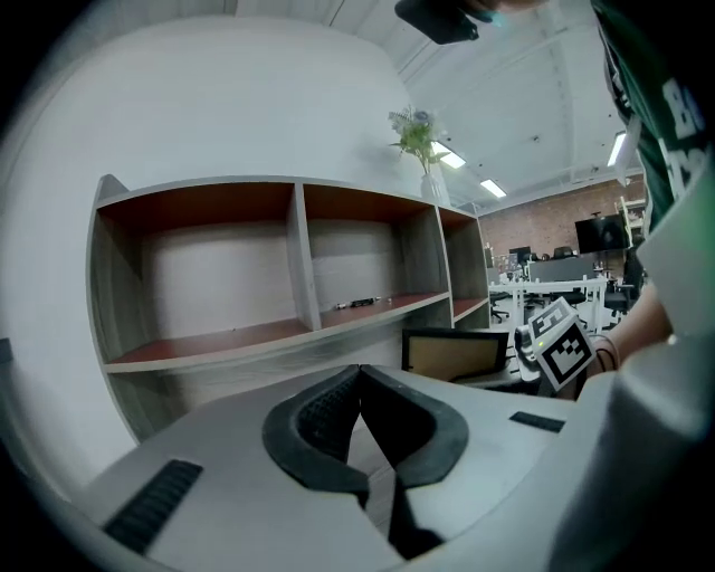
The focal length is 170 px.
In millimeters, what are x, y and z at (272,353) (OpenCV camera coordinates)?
(-181, 142, 312)

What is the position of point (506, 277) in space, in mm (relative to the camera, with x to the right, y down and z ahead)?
(2419, -123, 2270)

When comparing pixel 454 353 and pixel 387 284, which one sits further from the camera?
pixel 387 284

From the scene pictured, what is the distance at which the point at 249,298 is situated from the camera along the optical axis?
302mm

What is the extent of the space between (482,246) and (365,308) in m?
0.517

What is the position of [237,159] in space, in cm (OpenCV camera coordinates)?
(-28.2, -29.1, 28.5)

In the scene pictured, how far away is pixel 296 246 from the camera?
250mm

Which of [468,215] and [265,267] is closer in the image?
[265,267]

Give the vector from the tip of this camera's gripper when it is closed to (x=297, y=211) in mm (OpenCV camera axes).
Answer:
(-97, -159, 113)

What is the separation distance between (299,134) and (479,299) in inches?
30.66

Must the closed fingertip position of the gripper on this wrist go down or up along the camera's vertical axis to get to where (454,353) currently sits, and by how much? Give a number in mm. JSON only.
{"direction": "down", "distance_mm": 41}

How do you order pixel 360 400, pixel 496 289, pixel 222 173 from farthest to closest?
pixel 496 289 > pixel 222 173 > pixel 360 400

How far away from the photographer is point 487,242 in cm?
541.9

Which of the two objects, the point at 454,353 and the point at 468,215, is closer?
the point at 454,353

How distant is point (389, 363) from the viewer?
44.2cm

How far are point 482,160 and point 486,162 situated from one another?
0.197m

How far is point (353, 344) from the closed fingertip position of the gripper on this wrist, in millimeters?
303

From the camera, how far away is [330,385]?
0.270ft

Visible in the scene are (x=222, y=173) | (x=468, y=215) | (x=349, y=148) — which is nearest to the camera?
(x=222, y=173)

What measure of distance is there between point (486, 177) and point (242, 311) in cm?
539.1

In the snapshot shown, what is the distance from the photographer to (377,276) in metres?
0.446

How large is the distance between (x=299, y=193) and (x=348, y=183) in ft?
0.313

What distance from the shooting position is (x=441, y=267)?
404mm

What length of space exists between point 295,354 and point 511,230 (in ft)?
23.886

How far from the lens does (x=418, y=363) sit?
0.763 ft

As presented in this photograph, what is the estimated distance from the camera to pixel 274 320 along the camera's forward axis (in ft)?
1.068

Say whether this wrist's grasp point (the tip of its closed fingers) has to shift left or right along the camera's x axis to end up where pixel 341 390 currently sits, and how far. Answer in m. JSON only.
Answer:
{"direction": "left", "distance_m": 0.019}
